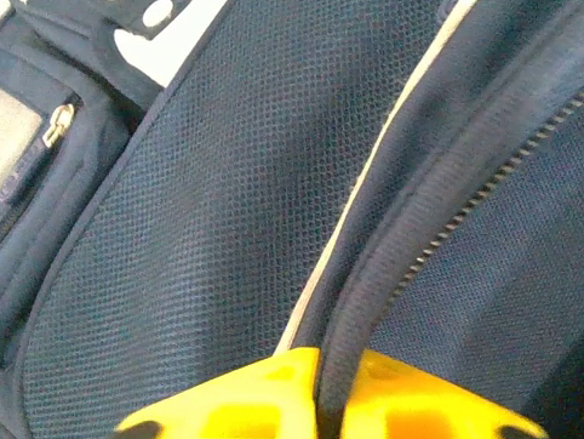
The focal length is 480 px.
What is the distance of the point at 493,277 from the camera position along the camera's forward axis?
142 mm

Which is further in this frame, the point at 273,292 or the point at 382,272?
the point at 273,292

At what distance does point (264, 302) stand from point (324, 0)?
0.088 metres

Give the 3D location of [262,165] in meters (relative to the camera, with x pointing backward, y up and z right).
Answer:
(-0.133, 0.015, -0.008)

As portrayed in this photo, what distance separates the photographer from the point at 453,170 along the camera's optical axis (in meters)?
0.063

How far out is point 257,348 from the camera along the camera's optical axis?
4.99 inches

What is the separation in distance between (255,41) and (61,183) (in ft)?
0.367

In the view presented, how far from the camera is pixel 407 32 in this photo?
131 mm

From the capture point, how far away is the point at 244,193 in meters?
0.132

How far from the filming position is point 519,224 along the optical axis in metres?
0.141

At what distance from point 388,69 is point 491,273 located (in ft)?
0.225

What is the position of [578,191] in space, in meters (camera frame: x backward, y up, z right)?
(-0.140, 0.009, 0.089)

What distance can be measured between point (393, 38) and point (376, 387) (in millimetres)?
97

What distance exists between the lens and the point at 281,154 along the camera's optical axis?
0.435 feet

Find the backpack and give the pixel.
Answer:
(217, 205)

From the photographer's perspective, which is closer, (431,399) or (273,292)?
(431,399)

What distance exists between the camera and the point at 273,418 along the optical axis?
0.229ft

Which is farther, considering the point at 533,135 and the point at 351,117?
the point at 351,117
